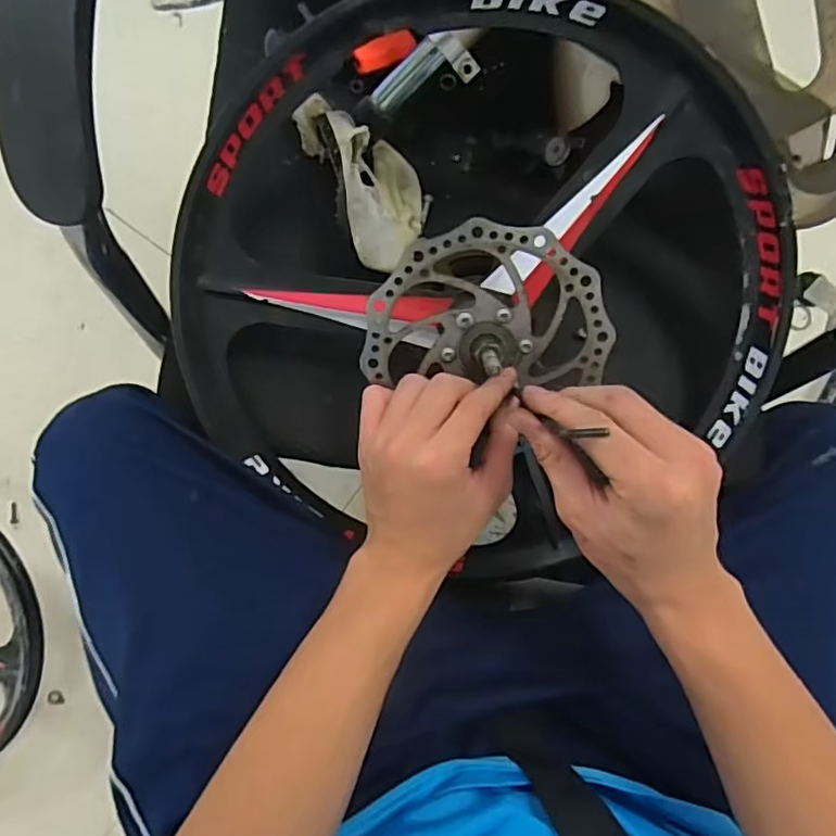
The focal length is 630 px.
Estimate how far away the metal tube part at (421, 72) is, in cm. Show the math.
Edges: (373, 108), (483, 31)
True span: about 9.5 cm
Span in the image = sqrt((483 - 373)^2 + (108 - 31)^2) = 134 px
Distance from the camera = focal length * true span / span in the image = 630 * 9.5 / 134 = 44.7 cm
